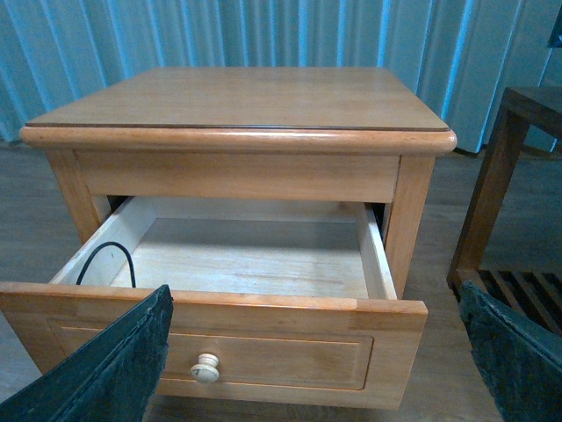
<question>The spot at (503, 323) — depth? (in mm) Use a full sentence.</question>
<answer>From the viewpoint of this photo, the spot at (503, 323) is 81 mm away.</answer>
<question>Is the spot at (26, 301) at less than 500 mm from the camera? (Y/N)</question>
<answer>Y</answer>
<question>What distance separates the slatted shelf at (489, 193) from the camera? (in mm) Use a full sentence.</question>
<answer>Relative to the camera, the slatted shelf at (489, 193) sits at a depth of 726 mm.</answer>
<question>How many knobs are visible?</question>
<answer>There is one knob visible.</answer>
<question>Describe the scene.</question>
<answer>A small wooden table or cabinet stands on a grey floor with its drawer pulled open, showing a pale interior with a thin black loop at its left side. Behind it is a blue-green curtain or panelled surface, and part of a dark wooden piece with slats is at the right. Dark gripper fingers show at the lower left and right edges.</answer>
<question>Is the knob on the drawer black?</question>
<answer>No, the knob is a pale, off-white colour.</answer>
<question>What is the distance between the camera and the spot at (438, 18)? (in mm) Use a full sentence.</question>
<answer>Looking through the camera, the spot at (438, 18) is about 1309 mm away.</answer>
